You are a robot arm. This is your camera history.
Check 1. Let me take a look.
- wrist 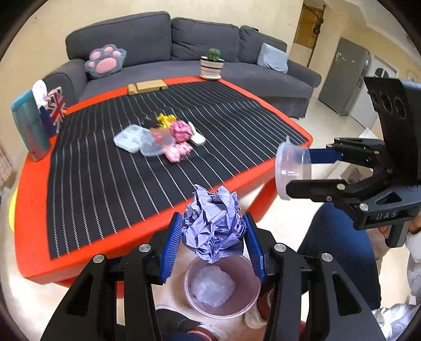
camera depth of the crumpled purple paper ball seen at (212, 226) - 4 in.
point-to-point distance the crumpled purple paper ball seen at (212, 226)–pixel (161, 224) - 4 in.
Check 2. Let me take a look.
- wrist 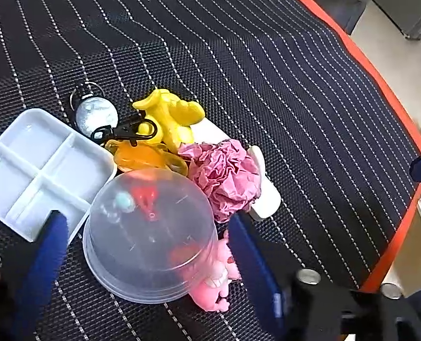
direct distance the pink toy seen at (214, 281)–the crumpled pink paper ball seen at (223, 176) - 2 in.
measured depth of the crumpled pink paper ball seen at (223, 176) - 5 in.
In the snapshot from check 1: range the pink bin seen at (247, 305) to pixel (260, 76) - 50 in.
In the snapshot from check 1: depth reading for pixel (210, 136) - 12 in.
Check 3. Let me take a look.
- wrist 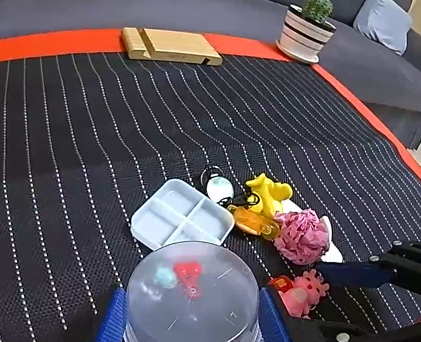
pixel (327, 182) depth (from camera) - 12 in.
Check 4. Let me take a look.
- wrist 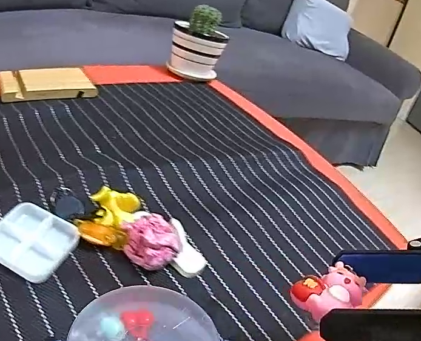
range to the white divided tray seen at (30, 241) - 9 in.
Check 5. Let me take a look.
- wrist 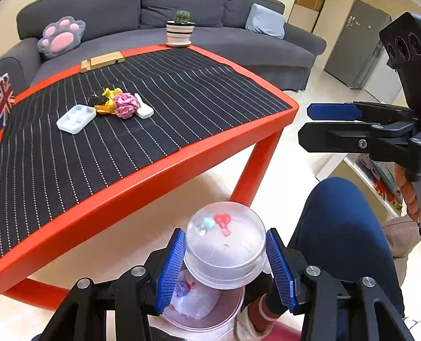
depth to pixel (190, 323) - 15 in.
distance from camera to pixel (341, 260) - 8 in.
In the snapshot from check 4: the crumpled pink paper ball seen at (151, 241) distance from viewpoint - 10 in.
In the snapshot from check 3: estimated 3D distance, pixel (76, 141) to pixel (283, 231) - 7 in.
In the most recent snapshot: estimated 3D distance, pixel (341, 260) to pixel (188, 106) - 13 in.
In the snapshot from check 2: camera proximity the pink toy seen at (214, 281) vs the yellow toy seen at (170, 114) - The pink toy.
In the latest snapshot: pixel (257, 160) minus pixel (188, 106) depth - 9 in.
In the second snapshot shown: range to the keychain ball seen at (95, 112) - 6 in.
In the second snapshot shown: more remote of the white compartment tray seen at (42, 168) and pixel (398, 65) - Pixel (398, 65).
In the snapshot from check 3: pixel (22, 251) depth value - 7 in.
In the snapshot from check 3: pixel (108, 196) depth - 9 in.
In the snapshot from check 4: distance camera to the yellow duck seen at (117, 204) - 11 in.
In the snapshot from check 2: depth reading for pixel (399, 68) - 74 in.
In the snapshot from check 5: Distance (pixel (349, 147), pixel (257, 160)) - 18 in.
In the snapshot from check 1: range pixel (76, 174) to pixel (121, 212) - 5 in.
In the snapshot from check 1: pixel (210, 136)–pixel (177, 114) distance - 4 in.
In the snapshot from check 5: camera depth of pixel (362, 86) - 108 in.
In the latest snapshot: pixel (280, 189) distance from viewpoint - 33 in.
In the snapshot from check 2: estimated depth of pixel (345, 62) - 13 in.
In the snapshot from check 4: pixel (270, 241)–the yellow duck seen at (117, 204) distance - 6 in.
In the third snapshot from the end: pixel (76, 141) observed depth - 10 in.
